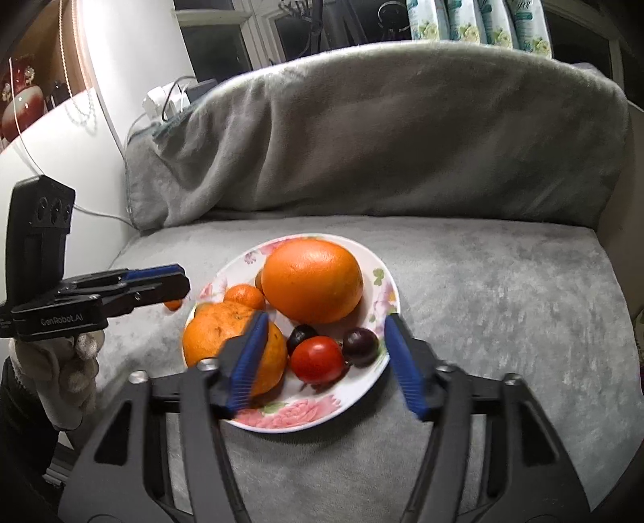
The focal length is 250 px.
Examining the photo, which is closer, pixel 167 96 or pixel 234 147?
pixel 234 147

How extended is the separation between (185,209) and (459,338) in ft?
1.401

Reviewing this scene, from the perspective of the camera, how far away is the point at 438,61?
6.05 inches

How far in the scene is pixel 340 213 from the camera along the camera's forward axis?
310 millimetres

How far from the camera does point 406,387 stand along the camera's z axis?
78 mm

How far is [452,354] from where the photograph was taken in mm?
149

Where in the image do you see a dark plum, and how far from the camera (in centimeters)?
(361, 341), 13.8 centimeters

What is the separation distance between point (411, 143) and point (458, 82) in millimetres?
82

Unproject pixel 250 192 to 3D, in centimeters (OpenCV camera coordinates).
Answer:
(-10.3, -8.7, 32.9)

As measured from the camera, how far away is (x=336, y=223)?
29.6 cm

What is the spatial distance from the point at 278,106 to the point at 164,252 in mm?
304

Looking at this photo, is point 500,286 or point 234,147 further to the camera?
point 234,147

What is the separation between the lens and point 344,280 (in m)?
0.162

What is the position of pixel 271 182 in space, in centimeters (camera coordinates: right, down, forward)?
(-6.7, -9.1, 29.9)

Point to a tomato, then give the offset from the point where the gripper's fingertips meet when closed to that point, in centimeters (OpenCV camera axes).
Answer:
[318, 360], offset (-0.5, 2.7, 1.0)

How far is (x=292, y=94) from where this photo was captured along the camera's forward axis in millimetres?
215

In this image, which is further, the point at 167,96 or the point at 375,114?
the point at 167,96

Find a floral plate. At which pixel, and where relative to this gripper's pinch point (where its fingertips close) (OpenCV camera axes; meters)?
(303, 410), offset (-0.013, 0.057, -0.002)

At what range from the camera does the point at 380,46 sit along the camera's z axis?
0.170m

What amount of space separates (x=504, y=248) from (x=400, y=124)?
0.161 meters
